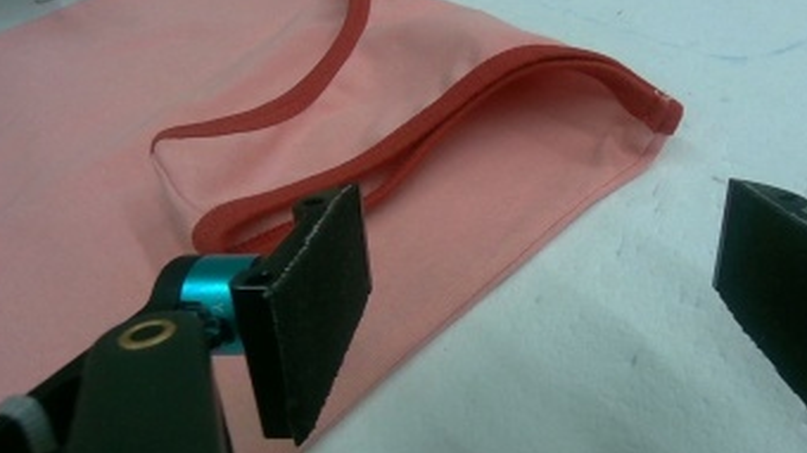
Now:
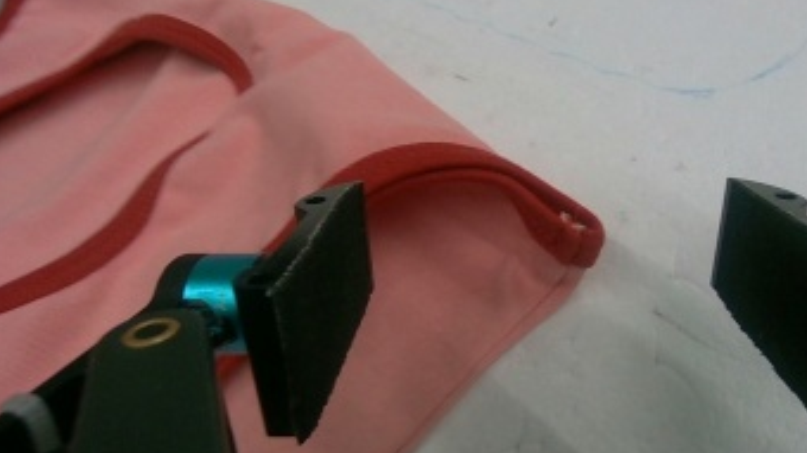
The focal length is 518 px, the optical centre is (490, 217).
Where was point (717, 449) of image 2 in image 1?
hidden
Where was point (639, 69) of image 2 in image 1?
[690, 43]
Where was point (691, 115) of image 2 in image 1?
[731, 70]
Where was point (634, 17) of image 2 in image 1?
[683, 13]
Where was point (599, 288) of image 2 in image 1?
[671, 163]
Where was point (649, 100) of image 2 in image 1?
[698, 61]
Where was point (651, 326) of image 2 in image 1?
[712, 185]
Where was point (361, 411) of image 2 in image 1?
[496, 225]
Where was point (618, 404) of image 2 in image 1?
[692, 226]
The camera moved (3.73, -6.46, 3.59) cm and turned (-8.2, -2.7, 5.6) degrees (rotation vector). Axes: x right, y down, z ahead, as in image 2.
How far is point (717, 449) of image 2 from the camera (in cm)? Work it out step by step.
Match in image 1: hidden, so can't triangulate
Depth ≈ 10.1 cm
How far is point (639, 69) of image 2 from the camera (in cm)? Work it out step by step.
Match in image 1: (690, 43)
Lens distortion: small
Corrected for the turn = (690, 43) rotated by (8.2, 2.7, -5.6) degrees = (709, -71)
Shift in y = -71 − 69 = -140 px
Pixels from centre = -71 − 217 = -288 px
Depth = (focal length × move down − pixels from centre × move ahead) / shift = (518 × (-6.46) − (-288) × 3.59) / (-140) = (-3346.28 − (-1033.92)) / (-140) = -2312.36 / (-140) = 16.5 cm
